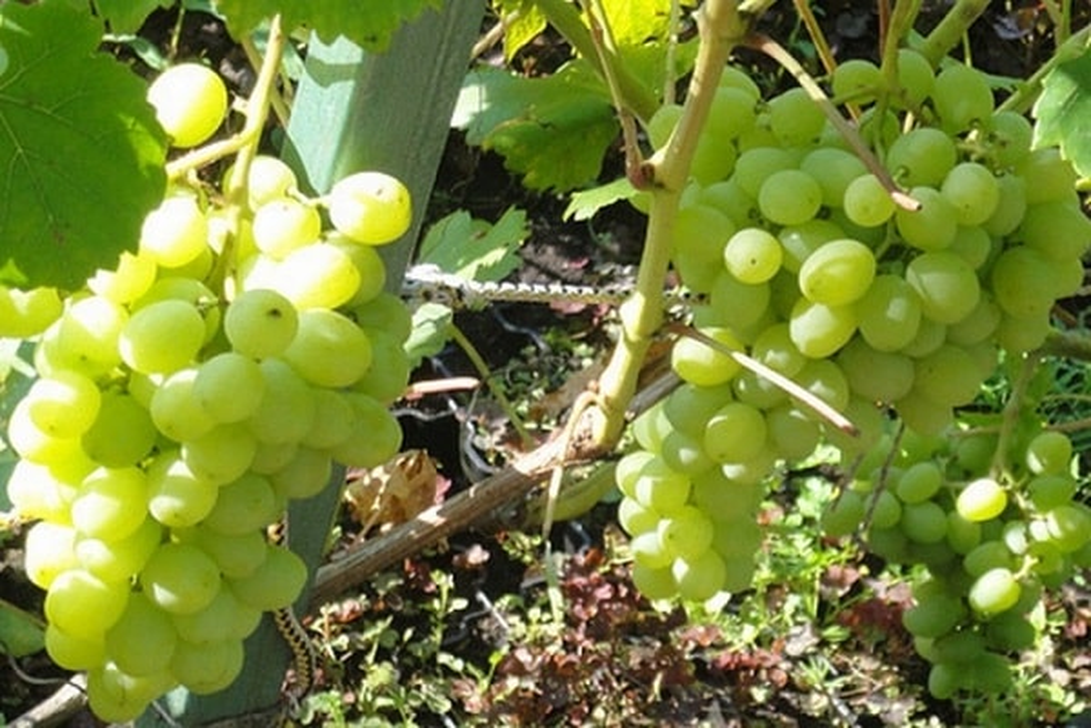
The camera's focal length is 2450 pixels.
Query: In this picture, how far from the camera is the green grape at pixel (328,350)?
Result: ~73.0 centimetres
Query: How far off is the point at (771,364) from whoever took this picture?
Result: ~80.3 centimetres
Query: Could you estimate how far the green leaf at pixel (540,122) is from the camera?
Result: ~103.3 centimetres
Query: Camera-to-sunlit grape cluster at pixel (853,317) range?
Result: ~78.8 centimetres
